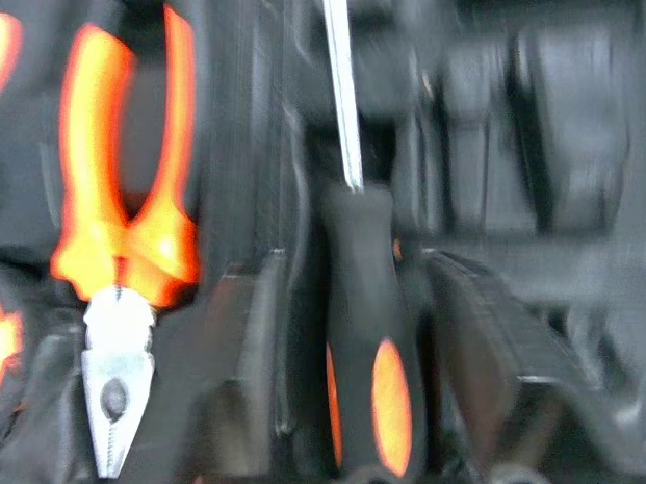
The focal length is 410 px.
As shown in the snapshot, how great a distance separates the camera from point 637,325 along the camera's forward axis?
0.334 ft

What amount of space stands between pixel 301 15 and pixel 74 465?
138mm

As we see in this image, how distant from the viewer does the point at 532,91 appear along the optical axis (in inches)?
4.43

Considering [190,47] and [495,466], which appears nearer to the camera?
[495,466]

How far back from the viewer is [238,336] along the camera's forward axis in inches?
2.63

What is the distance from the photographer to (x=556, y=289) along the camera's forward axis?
4.13 inches

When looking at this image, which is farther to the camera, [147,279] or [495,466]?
[147,279]

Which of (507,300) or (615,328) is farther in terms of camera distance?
(615,328)

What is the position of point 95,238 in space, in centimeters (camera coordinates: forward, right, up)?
(11.7, -6.5, 0.1)

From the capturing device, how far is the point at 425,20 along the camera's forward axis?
11.9 cm

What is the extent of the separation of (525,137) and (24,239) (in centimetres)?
14.9

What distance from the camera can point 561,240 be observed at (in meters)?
0.107

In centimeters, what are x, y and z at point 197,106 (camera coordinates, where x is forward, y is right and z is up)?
(12.0, -3.7, 4.0)

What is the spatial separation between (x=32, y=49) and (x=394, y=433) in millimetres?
160

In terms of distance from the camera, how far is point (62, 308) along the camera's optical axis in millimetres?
120

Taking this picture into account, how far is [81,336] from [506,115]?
0.134m

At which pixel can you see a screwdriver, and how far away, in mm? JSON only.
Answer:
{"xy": [372, 305], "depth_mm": 99}

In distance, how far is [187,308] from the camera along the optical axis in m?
0.111
